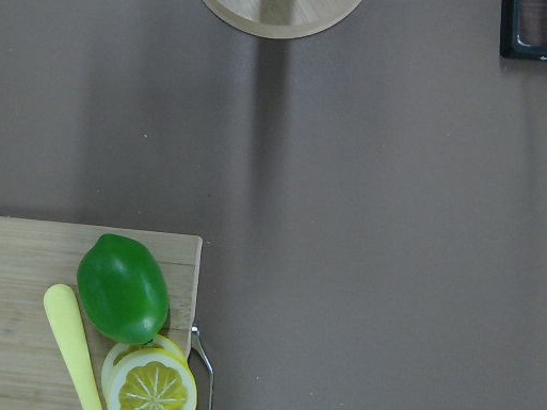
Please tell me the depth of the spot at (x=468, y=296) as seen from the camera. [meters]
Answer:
~0.362 meters.
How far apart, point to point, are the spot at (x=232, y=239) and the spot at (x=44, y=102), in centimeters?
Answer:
~17.5 centimeters.
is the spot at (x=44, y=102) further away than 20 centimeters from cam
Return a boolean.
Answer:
True
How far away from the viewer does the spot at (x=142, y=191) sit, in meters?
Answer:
~0.359 meters.
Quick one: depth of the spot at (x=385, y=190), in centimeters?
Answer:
~36.6 centimeters.
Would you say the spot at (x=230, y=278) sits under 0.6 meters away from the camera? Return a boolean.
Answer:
True
